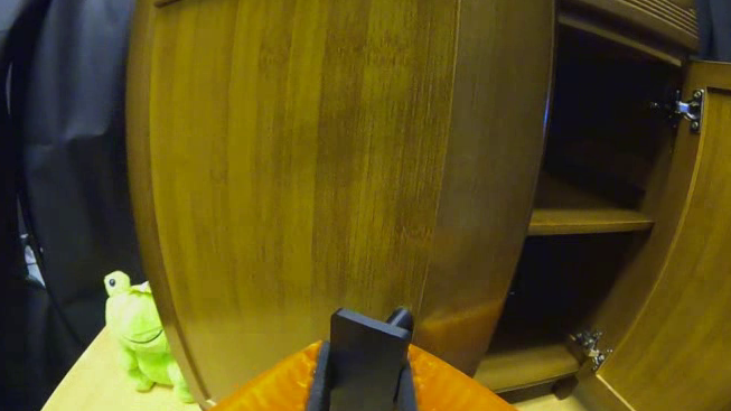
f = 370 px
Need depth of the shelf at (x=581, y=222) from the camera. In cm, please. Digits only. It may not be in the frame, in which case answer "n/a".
29.5
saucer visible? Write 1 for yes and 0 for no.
0
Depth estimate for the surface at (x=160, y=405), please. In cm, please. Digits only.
38.1
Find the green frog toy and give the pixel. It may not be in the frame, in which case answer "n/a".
(x=141, y=332)
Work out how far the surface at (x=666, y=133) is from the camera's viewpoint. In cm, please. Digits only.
27.9
